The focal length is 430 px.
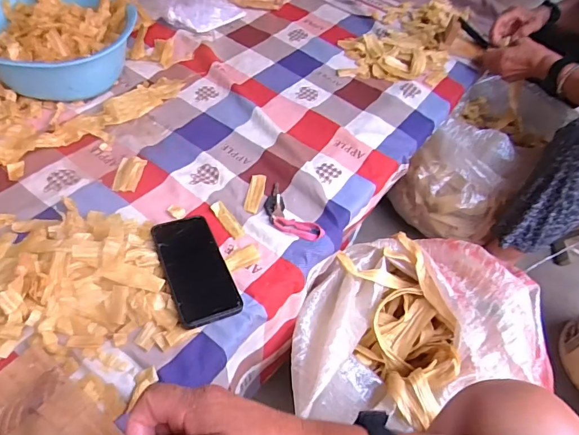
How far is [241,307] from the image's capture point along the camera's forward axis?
53.5 centimetres

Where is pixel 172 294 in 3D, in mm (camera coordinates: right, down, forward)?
(-141, 93, 517)

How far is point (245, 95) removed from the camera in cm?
78.3

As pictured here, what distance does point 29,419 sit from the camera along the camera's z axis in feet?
1.219

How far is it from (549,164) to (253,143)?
0.490 metres

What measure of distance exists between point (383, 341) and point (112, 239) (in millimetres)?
431

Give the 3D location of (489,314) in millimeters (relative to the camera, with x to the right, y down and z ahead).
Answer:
(286, 138, 614)

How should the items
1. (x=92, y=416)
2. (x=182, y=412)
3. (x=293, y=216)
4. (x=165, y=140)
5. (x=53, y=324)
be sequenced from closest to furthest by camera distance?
(x=182, y=412) → (x=92, y=416) → (x=53, y=324) → (x=293, y=216) → (x=165, y=140)

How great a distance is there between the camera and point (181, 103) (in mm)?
762

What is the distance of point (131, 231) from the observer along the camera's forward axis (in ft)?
1.906

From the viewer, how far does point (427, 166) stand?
891mm

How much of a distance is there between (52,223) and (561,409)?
602mm

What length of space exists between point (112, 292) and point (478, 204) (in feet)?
2.272

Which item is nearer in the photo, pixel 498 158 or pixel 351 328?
pixel 351 328

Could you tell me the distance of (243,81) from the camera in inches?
31.97

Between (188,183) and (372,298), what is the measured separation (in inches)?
13.62

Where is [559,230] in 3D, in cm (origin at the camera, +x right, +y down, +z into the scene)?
(48.9, 2.4, 77.9)

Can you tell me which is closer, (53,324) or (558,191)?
(53,324)

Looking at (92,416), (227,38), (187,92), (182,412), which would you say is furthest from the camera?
(227,38)

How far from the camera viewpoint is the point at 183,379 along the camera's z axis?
47.9 cm

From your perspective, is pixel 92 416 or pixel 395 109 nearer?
pixel 92 416

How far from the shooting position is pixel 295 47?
0.900m

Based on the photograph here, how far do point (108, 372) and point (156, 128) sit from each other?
1.337 ft
